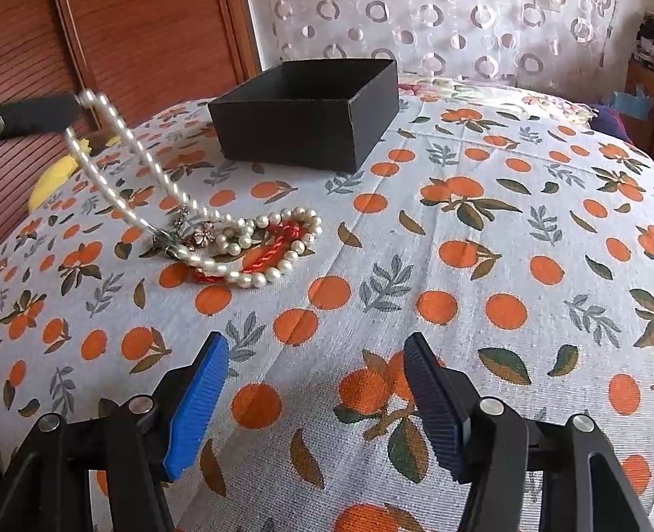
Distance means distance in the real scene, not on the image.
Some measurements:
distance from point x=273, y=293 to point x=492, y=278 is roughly 4.4 inches
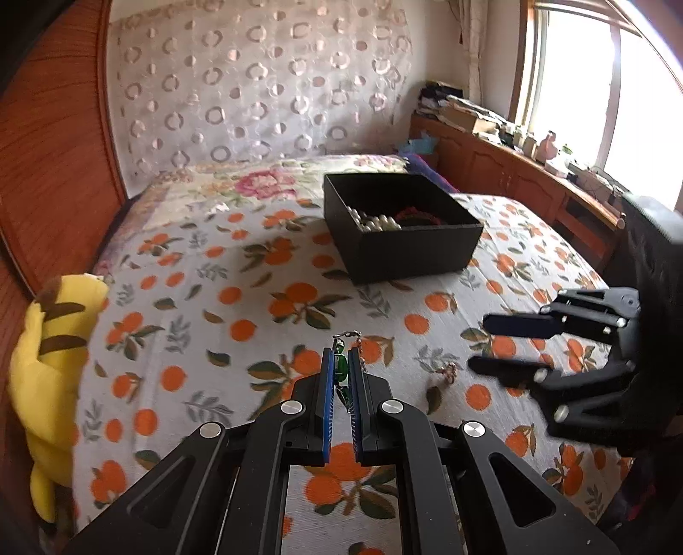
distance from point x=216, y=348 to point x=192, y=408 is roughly 2.0 inches
